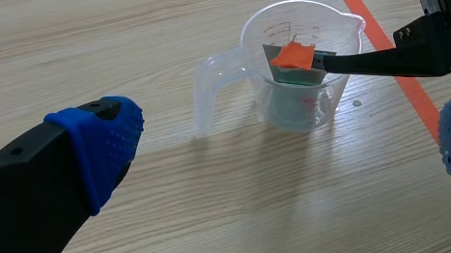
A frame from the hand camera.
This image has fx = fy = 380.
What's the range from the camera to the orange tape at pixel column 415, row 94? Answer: 37 cm
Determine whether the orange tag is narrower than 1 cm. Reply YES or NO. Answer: NO
